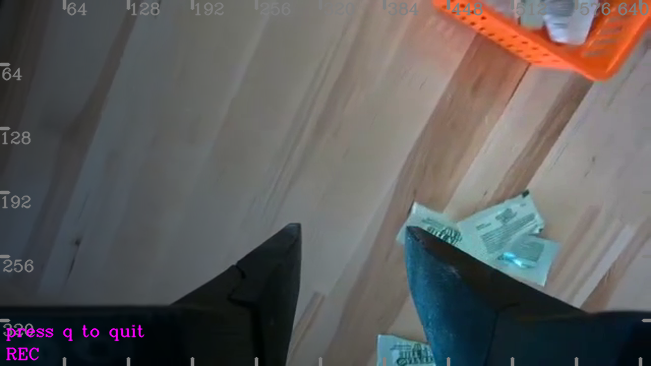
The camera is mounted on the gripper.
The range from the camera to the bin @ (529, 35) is 17cm.
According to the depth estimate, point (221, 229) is 26cm from the camera.
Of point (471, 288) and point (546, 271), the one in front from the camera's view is point (471, 288).
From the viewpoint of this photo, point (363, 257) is 26cm away.
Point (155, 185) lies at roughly 26cm from the camera.
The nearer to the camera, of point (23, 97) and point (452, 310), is point (452, 310).
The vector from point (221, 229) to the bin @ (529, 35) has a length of 24cm.
